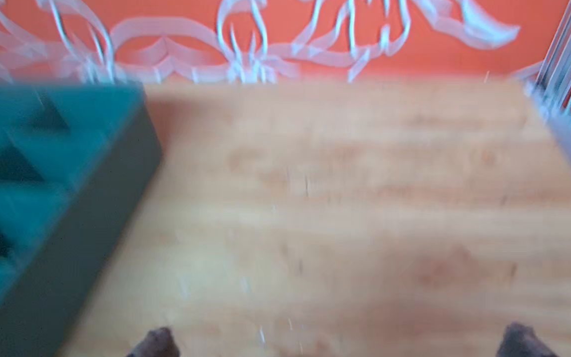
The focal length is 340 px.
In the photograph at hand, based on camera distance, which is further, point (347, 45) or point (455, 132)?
point (347, 45)

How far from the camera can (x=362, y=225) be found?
0.314m

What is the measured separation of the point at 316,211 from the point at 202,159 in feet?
0.493

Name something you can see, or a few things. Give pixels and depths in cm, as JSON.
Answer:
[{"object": "dark green divided tray", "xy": [94, 224], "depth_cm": 30.4}]

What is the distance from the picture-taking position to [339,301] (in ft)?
0.897

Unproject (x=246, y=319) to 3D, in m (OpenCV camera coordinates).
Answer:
(-0.027, 0.102, 0.278)

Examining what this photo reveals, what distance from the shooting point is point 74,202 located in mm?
278

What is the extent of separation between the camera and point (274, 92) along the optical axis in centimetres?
46.8

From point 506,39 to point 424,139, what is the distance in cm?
21.2

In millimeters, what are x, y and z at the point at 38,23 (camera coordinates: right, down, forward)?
(-351, -214, 537)

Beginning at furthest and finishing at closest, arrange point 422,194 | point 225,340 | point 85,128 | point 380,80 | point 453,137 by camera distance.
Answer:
point 380,80 → point 85,128 → point 453,137 → point 422,194 → point 225,340

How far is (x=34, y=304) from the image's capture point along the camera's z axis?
0.256 metres

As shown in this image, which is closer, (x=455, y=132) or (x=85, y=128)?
(x=455, y=132)

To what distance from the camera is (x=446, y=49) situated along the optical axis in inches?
17.63

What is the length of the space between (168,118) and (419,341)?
1.233 feet

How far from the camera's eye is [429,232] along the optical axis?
297 millimetres

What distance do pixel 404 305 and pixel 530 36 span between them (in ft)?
1.334

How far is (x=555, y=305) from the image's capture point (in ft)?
0.787
